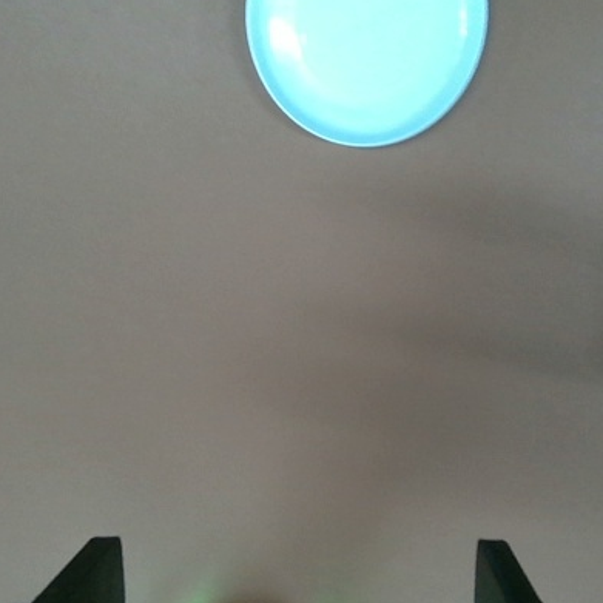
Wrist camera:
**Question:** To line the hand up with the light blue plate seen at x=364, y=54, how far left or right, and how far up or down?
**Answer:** 3.2 cm right, 26.9 cm up

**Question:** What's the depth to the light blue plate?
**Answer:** 48.0 cm

